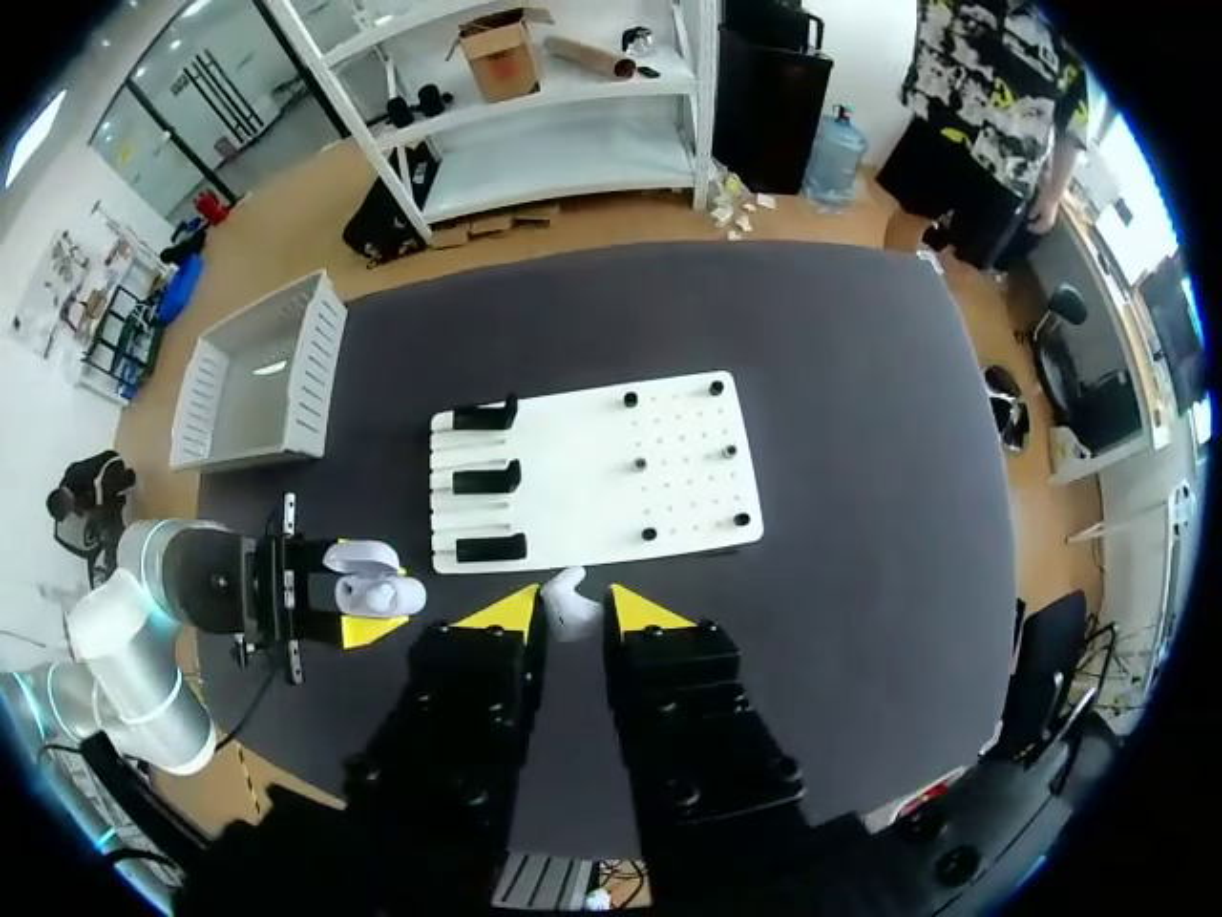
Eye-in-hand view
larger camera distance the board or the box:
the box
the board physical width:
15.9 cm
